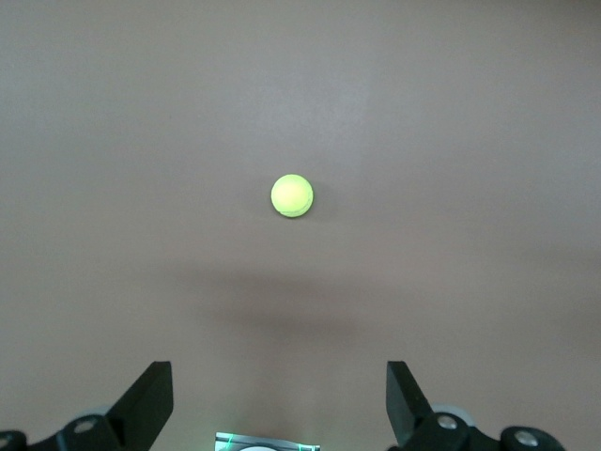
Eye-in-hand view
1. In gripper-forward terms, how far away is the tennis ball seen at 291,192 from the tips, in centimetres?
Still 39.7 centimetres.
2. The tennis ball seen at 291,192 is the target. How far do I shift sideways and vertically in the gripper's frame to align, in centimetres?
The gripper should go 0.8 centimetres to the left and 8.4 centimetres up.
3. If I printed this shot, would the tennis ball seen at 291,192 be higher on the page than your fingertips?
Yes.
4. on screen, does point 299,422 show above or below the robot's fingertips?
Point 299,422 appears below the robot's fingertips in the shot.
